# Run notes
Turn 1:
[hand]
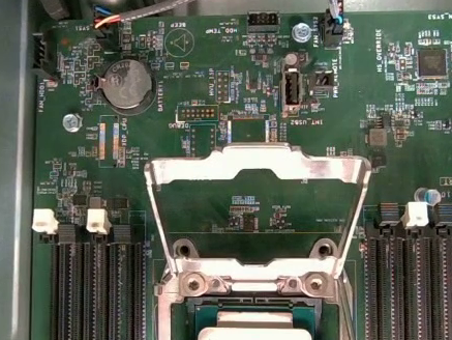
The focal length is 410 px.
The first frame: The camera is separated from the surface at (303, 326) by 0.150 m.
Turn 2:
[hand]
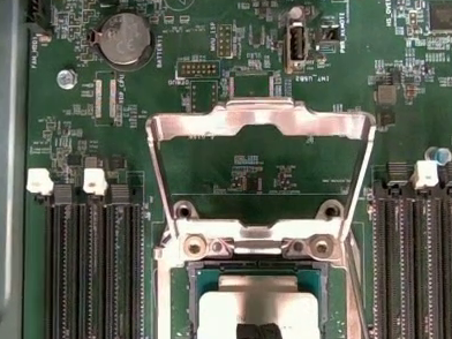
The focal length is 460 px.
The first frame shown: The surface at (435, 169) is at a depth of 0.162 m.
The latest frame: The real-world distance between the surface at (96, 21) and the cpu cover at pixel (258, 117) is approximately 0.098 m.
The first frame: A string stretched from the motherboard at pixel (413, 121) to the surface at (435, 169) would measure 0.021 m.
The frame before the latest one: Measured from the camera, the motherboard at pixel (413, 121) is 0.164 m away.
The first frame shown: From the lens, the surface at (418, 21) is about 0.168 m away.
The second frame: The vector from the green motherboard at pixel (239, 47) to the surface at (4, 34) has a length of 0.088 m.
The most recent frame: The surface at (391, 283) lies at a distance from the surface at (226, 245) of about 0.062 m.
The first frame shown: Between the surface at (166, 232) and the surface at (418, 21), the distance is 0.132 m.
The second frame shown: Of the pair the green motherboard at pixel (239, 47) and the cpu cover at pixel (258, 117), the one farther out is the green motherboard.
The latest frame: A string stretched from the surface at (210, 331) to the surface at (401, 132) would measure 0.102 m.
